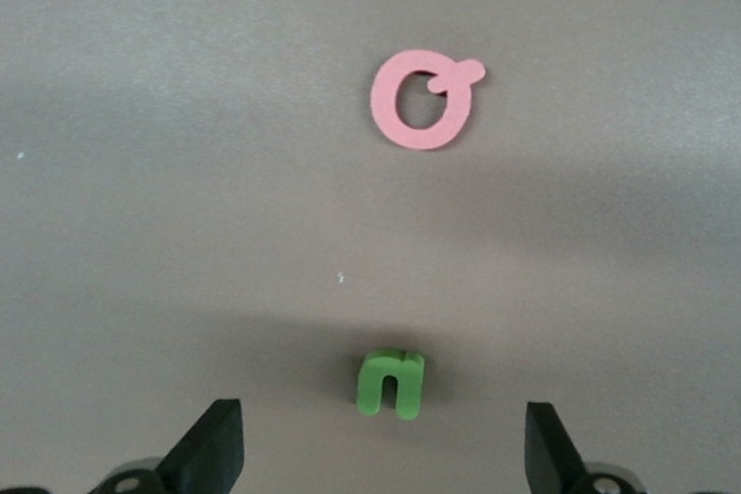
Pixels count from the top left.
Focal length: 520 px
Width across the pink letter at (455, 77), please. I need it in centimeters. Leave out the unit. 3.3
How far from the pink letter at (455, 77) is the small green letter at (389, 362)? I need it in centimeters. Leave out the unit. 10.2
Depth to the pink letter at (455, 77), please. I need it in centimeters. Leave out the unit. 16.9
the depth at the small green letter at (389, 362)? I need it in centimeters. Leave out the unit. 19.0
